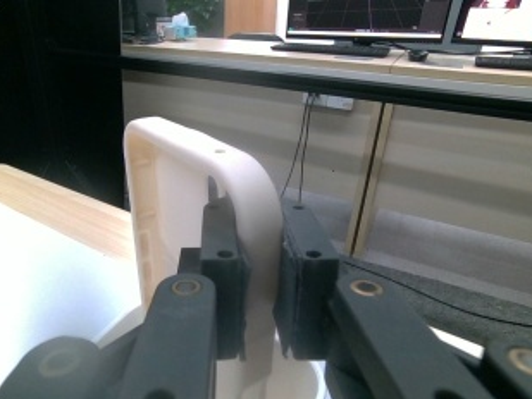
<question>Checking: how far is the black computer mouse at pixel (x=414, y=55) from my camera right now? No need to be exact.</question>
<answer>124 cm.</answer>
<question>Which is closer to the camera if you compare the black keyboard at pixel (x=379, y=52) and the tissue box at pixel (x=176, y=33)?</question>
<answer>The black keyboard.</answer>
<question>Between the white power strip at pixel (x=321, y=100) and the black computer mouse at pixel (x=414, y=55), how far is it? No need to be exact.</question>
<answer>34 cm.</answer>
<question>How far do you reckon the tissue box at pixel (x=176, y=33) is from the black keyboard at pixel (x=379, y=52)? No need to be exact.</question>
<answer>94 cm.</answer>
